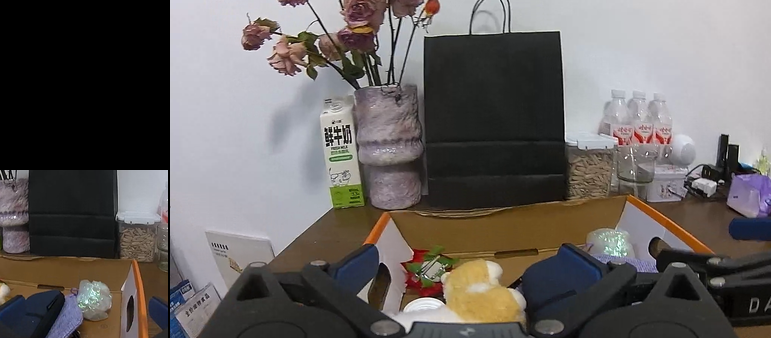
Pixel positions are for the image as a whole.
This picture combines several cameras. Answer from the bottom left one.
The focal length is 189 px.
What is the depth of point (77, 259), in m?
0.355
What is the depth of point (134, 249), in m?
0.503
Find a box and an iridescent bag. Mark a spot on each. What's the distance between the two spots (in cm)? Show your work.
Box: at (139, 284), depth ≈ 24.9 cm
Iridescent bag: at (94, 303), depth ≈ 26.6 cm
Gap across the image ≈ 6.7 cm
Depth gap = 26.6 - 24.9 = 1.7 cm
Total distance = sqrt(gap across the image^2 + depth gap^2) = sqrt(6.7^2 + 1.7^2) = 6.9 cm
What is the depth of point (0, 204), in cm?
53.7
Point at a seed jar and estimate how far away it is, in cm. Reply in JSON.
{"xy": [136, 239], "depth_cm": 49.1}
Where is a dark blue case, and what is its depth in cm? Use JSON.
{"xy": [42, 312], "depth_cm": 23.5}
